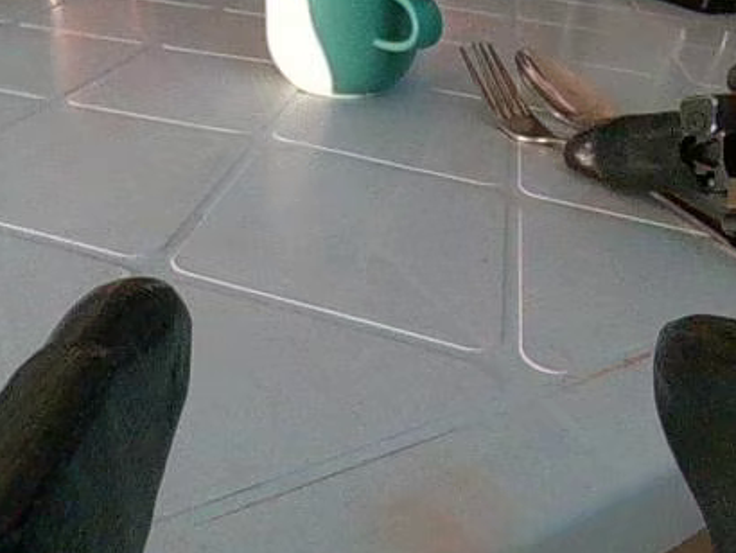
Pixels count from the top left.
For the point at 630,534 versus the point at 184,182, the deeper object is the point at 184,182.
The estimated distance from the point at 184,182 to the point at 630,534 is 20 centimeters.
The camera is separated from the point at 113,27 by 47 centimeters.
